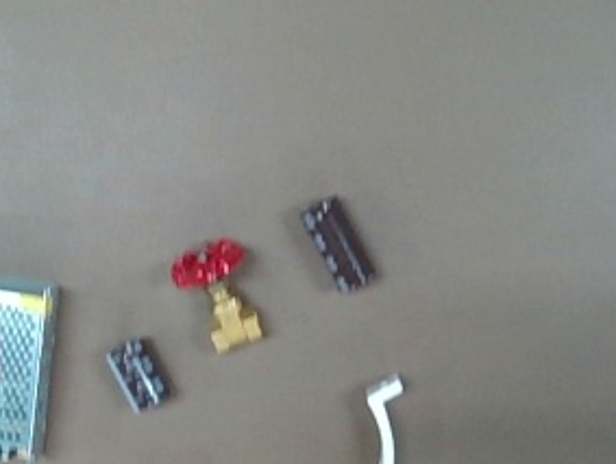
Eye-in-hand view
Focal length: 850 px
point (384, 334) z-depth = 0.607m
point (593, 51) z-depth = 0.607m
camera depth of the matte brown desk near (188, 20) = 0.599m
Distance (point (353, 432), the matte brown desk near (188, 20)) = 0.312m
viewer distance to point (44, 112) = 0.597m
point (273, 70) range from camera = 0.601m
